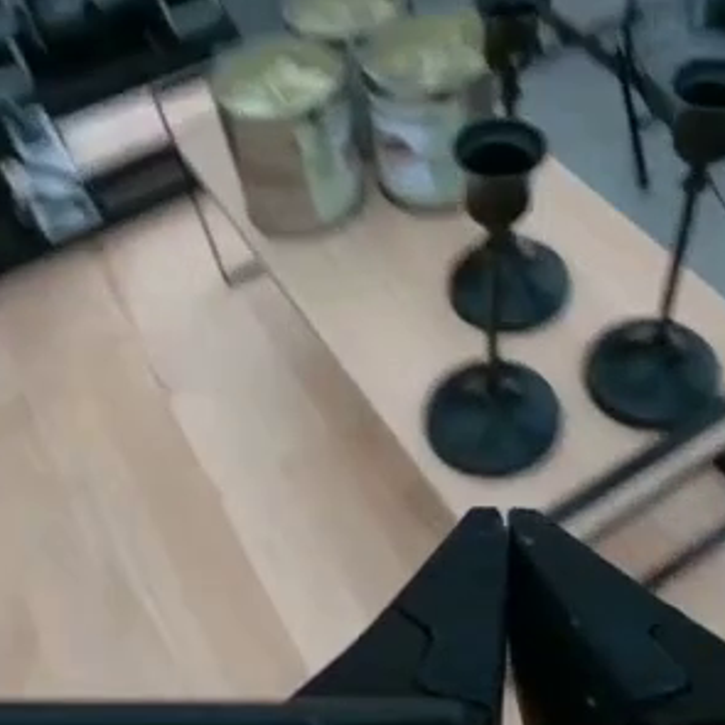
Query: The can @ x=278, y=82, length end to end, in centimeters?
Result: Looks like 11.3 centimeters.
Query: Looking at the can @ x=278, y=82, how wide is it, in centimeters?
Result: 6.9 centimeters wide.
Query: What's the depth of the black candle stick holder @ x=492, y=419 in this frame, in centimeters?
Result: Looks like 39.4 centimeters.
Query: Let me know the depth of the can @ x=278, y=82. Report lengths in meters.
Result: It's about 0.450 meters away.
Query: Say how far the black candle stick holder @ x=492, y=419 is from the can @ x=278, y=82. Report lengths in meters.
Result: Close to 0.231 meters.
